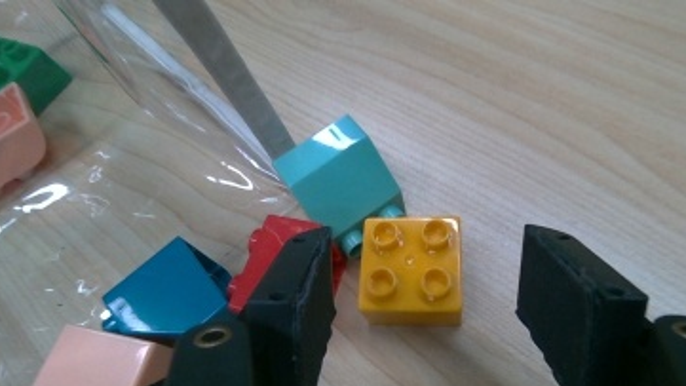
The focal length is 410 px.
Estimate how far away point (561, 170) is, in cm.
15.7
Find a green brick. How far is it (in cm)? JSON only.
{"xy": [19, 67], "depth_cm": 20.0}
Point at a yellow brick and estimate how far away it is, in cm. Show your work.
Location: (413, 269)
Endpoints: (360, 270), (460, 270)
Span in pixels = 460 - 360 = 100 px
True span ≈ 3.1 cm
Depth = focal length · true span / span in pixels = 410 · 3.1 / 100 = 12.7 cm
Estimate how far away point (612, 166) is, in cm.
15.5
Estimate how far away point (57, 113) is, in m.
0.212
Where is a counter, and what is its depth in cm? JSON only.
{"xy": [607, 115], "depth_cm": 16.5}
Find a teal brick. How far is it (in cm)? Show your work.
Location: (335, 177)
Endpoints: (307, 214), (382, 160)
Span in pixels = √((382 - 307)² + (214 - 160)²) = 92 px
True span ≈ 3.1 cm
Depth = focal length · true span / span in pixels = 410 · 3.1 / 92 = 13.8 cm
